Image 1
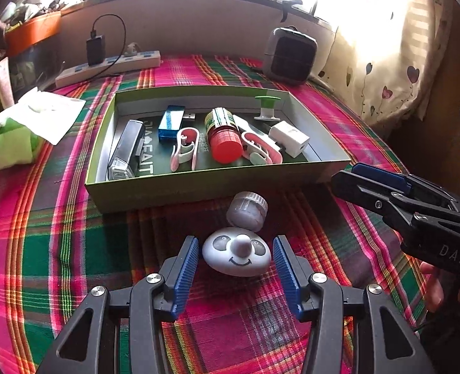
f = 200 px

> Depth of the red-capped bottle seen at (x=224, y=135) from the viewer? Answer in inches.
The red-capped bottle seen at (x=224, y=135) is at a depth of 6.6 inches.
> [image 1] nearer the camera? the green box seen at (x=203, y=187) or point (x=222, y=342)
Comparing the green box seen at (x=203, y=187) with point (x=222, y=342), the nearer to the camera is point (x=222, y=342).
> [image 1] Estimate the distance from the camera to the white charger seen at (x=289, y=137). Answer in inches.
Seen from the camera, the white charger seen at (x=289, y=137) lies at a depth of 8.0 inches.
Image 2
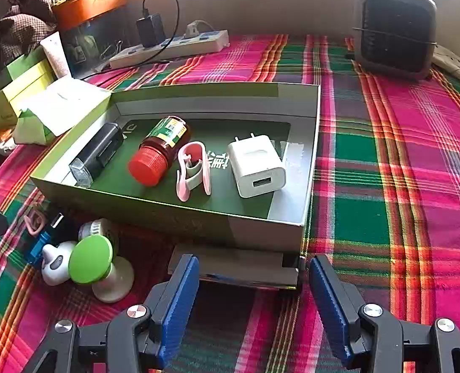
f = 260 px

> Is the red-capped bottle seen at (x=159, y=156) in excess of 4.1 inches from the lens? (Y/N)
Y
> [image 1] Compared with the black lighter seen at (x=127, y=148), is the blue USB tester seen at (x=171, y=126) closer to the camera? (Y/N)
N
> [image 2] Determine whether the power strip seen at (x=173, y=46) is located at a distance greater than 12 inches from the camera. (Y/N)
Y
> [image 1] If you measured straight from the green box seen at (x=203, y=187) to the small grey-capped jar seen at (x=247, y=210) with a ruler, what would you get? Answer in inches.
Between the green box seen at (x=203, y=187) and the small grey-capped jar seen at (x=247, y=210), the distance is 1.4 inches.
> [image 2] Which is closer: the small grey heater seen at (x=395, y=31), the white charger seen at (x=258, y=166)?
When the small grey heater seen at (x=395, y=31) and the white charger seen at (x=258, y=166) are compared by distance to the camera, the closer is the white charger.
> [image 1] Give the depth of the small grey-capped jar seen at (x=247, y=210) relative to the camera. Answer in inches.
From where the picture was taken, the small grey-capped jar seen at (x=247, y=210) is about 5.1 inches away.
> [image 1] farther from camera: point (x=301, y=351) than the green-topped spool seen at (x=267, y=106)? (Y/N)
N
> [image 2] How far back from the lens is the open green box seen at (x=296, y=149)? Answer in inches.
In camera coordinates, the open green box seen at (x=296, y=149) has a depth of 8.1 inches.
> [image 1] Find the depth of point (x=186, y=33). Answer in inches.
The distance between the lens and point (x=186, y=33) is 16.8 inches.
